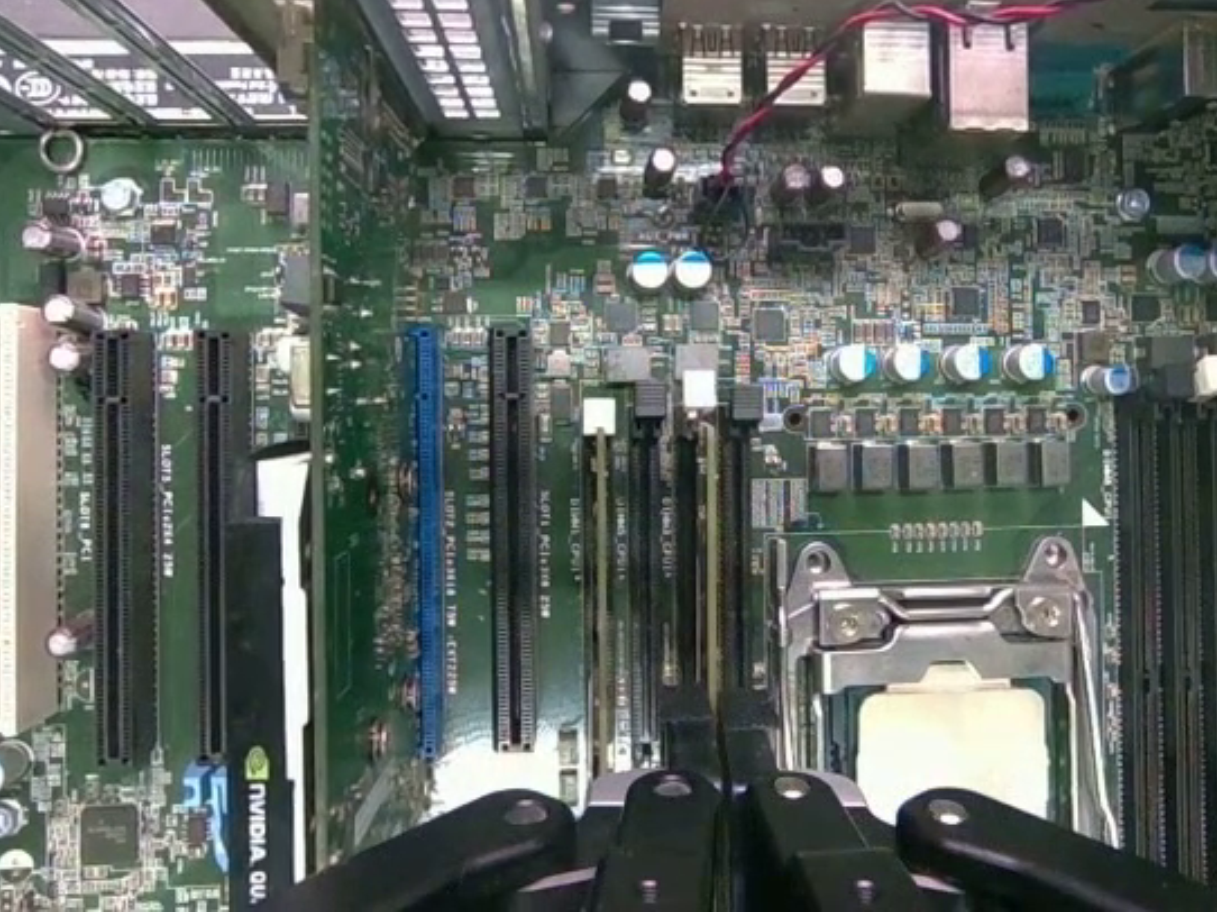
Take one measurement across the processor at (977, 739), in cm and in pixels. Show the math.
Actual size ≈ 4.3 cm
Edge pixels: (859, 745), (1048, 737)
Size in pixels = √((1048 − 859)² + (745 − 737)²) = 189 px
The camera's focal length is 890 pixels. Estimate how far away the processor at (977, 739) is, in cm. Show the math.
Distance = focal length × actual size ÷ size in pixels = 890 × 4.3 ÷ 189 = 20.2 cm
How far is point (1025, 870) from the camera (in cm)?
9.7
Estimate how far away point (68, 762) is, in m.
0.188
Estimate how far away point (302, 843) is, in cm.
12.5
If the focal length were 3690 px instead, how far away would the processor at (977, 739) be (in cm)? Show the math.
Distance = focal length × actual size ÷ size in pixels = 3690 × 4.3 ÷ 189 = 84.0 cm
